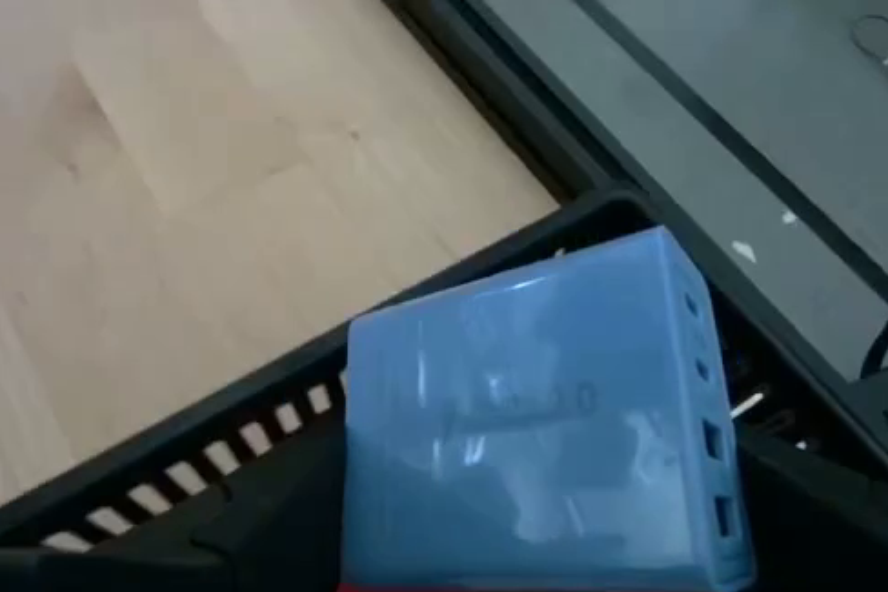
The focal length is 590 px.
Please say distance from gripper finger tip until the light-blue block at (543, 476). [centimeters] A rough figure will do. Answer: 3
